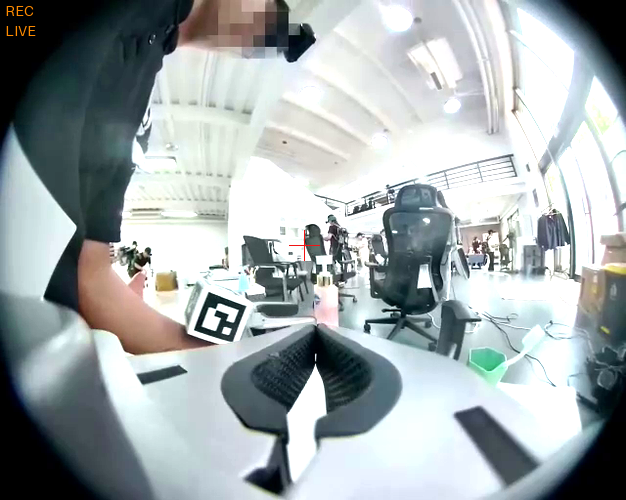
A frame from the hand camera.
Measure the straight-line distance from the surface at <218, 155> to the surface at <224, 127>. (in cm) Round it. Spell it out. Eighty centimetres.
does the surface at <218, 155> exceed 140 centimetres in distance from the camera Yes.
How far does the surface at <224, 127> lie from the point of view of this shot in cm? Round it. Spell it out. One hundred forty-two centimetres.
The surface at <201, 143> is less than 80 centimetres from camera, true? No.
